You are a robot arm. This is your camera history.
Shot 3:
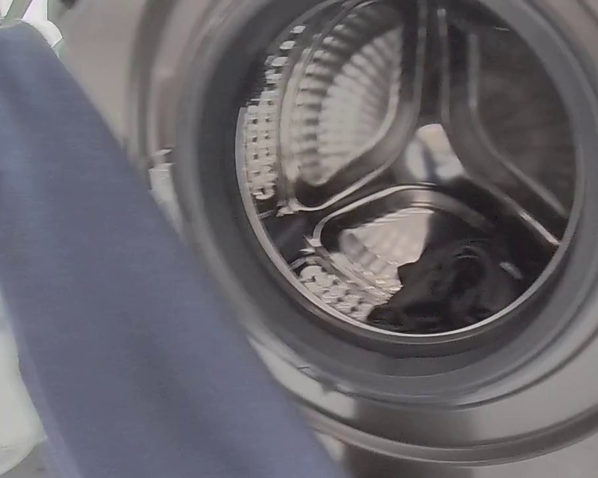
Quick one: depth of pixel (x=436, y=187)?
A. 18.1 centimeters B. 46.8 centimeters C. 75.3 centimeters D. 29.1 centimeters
B. 46.8 centimeters
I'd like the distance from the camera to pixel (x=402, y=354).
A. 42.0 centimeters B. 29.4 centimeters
B. 29.4 centimeters
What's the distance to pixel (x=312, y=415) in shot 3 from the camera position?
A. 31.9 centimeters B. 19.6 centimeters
A. 31.9 centimeters
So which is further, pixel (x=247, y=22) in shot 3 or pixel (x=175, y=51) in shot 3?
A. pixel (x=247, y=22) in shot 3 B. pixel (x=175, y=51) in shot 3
B. pixel (x=175, y=51) in shot 3
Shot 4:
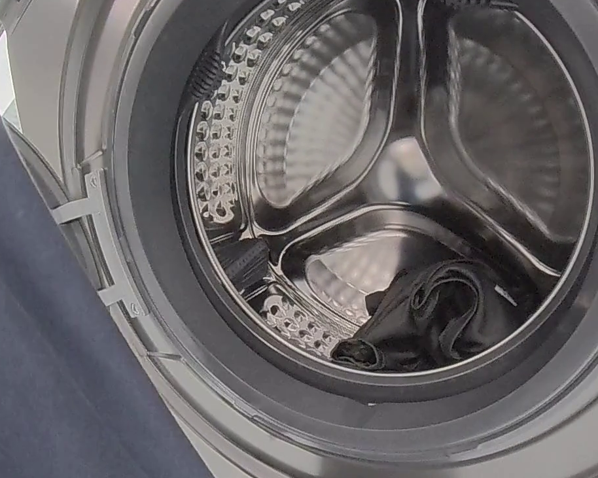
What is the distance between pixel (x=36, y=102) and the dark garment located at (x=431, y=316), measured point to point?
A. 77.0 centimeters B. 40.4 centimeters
B. 40.4 centimeters
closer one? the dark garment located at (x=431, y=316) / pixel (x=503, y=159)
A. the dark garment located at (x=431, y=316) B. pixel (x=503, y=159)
A. the dark garment located at (x=431, y=316)
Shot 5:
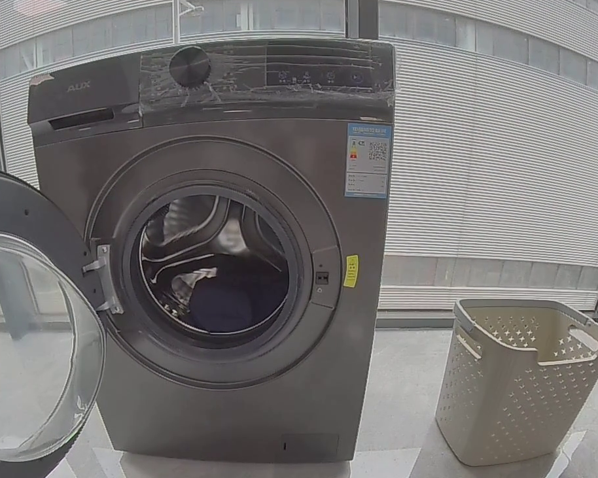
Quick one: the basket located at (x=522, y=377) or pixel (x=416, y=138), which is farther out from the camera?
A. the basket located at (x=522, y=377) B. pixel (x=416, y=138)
B. pixel (x=416, y=138)
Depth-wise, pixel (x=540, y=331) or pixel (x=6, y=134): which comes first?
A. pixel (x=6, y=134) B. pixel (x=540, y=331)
B. pixel (x=540, y=331)
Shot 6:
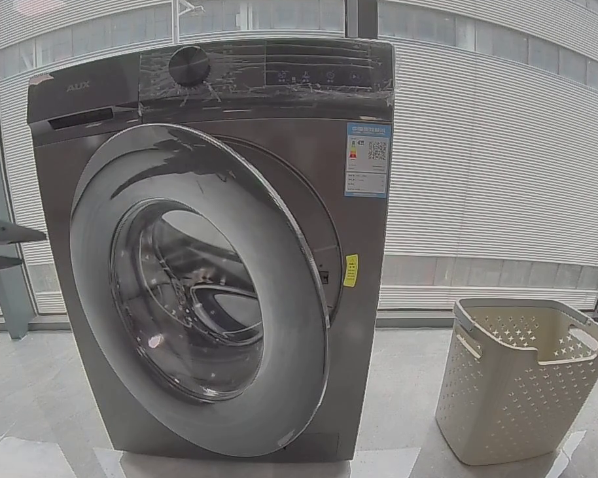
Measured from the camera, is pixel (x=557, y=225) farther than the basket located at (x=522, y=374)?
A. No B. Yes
B. Yes
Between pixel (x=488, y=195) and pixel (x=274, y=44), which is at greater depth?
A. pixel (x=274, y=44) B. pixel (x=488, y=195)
B. pixel (x=488, y=195)
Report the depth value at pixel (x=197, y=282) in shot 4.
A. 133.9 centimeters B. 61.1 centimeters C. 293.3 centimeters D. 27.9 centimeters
D. 27.9 centimeters
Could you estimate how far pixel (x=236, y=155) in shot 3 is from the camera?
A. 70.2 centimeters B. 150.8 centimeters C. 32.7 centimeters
C. 32.7 centimeters
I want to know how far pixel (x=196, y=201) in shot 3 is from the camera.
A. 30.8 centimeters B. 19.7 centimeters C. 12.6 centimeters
A. 30.8 centimeters
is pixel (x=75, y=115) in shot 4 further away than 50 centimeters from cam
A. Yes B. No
B. No
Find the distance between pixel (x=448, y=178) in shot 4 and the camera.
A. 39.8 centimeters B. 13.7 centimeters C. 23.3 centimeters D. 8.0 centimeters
A. 39.8 centimeters
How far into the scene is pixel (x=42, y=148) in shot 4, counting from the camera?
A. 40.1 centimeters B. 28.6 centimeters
B. 28.6 centimeters
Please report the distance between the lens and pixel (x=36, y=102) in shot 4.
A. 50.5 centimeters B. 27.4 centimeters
B. 27.4 centimeters
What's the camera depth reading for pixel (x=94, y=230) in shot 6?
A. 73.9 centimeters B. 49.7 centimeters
B. 49.7 centimeters
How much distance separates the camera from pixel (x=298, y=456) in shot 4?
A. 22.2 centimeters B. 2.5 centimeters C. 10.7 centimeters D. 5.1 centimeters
A. 22.2 centimeters
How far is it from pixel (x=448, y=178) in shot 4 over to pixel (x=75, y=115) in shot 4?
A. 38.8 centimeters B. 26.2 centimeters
A. 38.8 centimeters
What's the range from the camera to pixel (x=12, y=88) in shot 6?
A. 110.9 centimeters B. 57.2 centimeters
A. 110.9 centimeters
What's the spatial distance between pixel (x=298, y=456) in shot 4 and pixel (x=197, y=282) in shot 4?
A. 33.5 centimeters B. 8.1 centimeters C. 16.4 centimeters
C. 16.4 centimeters
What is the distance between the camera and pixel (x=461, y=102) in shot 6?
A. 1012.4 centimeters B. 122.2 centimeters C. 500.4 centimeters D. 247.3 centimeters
B. 122.2 centimeters
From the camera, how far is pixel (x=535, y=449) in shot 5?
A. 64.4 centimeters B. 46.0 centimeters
A. 64.4 centimeters
